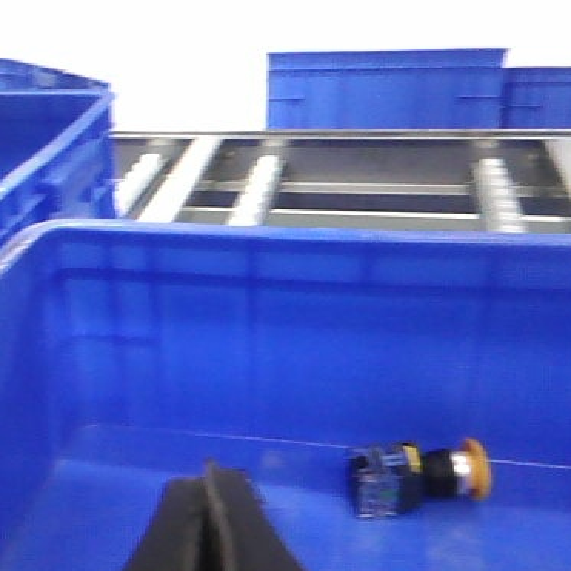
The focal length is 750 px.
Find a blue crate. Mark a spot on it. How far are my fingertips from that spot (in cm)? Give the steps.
Where the fingertips would meet: at (206, 530), depth ≈ 11.7 cm
Blue crate: at (433, 88), depth ≈ 114.8 cm
Ahead = object depth - fingertip depth = 114.8 - 11.7 = 103.1 cm
Right of the fingertips ≈ 34.9 cm
Down from the fingertips ≈ -39.1 cm
Straight-line distance = √(ahead² + right² + down²) = √(103.1² + 34.9² + (-39.1)²) = 115.7 cm
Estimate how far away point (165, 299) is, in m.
0.471
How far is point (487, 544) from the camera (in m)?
0.426
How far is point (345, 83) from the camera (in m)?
1.173
